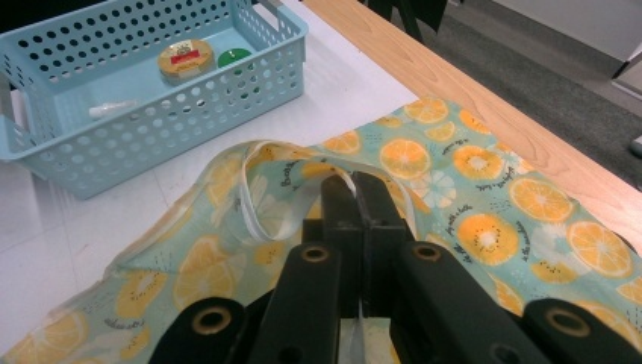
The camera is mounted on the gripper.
the spot at (554, 181) vs the spot at (433, 49) closest: the spot at (554, 181)
the spot at (58, 217) camera range: 321 millimetres
depth at the cloth seen at (470, 197): 302 millimetres
the spot at (18, 284) distance to camera: 285 millimetres
